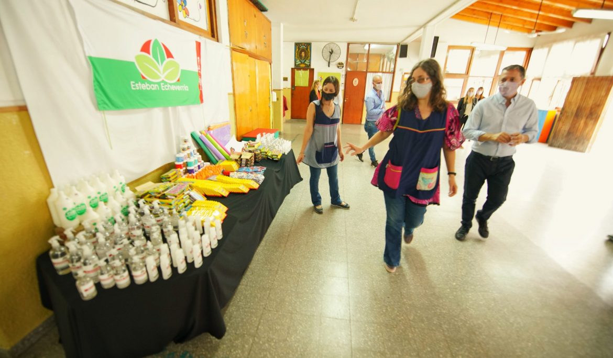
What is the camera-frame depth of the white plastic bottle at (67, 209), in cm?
128.2
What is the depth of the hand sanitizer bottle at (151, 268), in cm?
109.4
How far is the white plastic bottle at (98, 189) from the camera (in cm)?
143.7
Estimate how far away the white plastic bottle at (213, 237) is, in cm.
136.4
